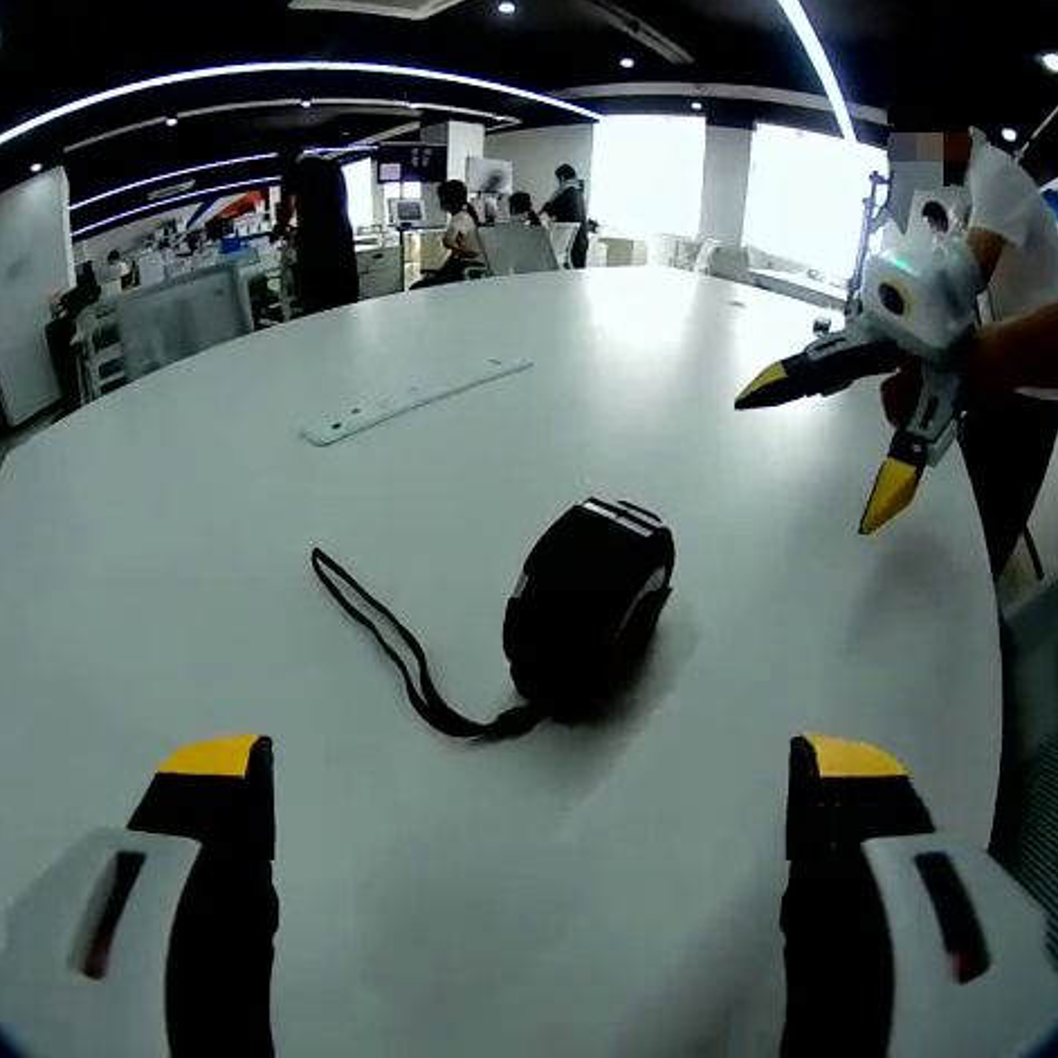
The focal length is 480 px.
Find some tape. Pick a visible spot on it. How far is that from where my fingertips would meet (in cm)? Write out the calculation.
Where the fingertips would meet: pixel (564, 748), depth ≈ 11.6 cm
Tape: pixel (591, 603), depth ≈ 17.4 cm
Ahead = object depth − fingertip depth = 17.4 − 11.6 = 5.8 cm
Right of the fingertips ≈ 1.2 cm
Down from the fingertips ≈ -3.0 cm
Distance = √(ahead² + right² + down²) = √(5.8² + 1.2² + (-3.0)²) = 6.6 cm
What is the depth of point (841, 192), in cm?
325.9
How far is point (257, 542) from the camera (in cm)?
28.5
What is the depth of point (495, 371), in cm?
55.2
